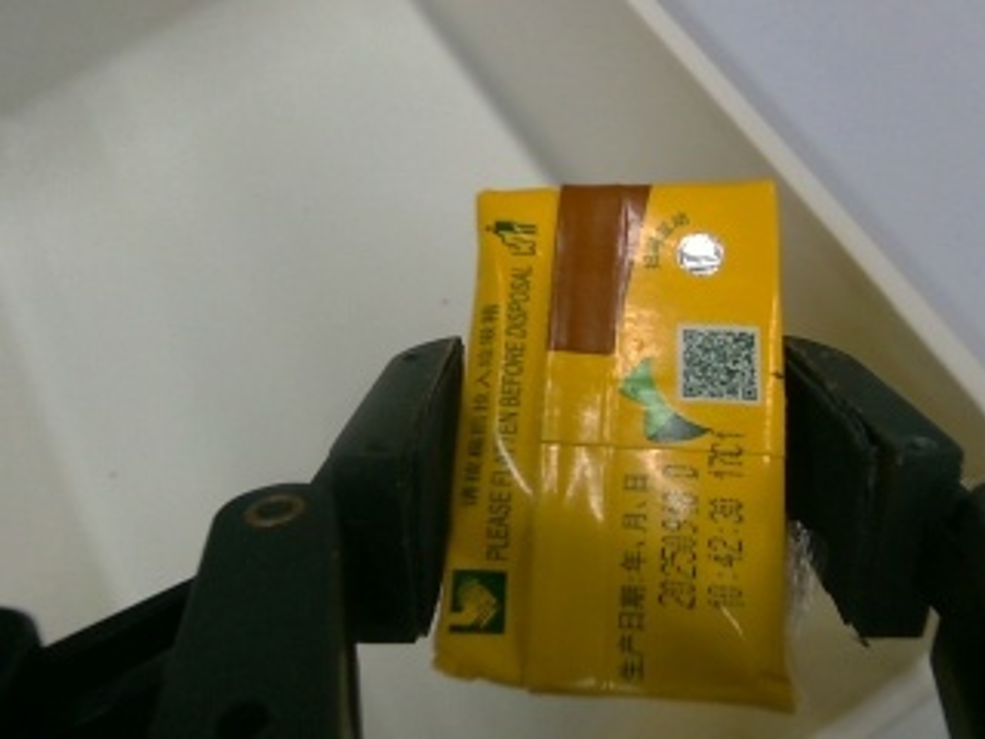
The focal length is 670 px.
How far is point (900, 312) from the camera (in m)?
0.108
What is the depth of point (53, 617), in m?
0.174
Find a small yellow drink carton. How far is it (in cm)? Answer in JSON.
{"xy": [623, 448], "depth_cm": 9.3}
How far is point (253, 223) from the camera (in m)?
0.217
